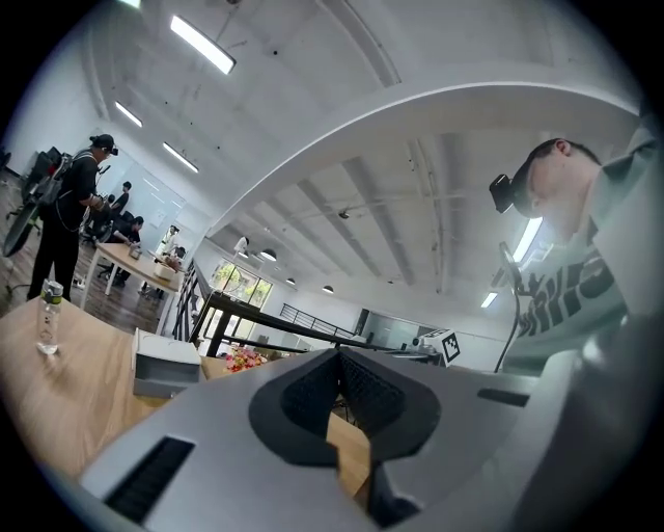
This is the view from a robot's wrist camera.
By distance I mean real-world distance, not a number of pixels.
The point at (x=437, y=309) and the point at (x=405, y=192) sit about four hundred thirty-nine centimetres from each other.
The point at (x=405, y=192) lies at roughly two hundred fifty-six centimetres from the camera.
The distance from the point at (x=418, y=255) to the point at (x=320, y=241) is three hundred forty-three centimetres.
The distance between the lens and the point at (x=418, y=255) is four hundred five centimetres.
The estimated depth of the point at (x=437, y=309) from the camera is four hundred eighty-nine centimetres.
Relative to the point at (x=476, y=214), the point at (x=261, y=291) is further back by five hundred thirty centimetres.
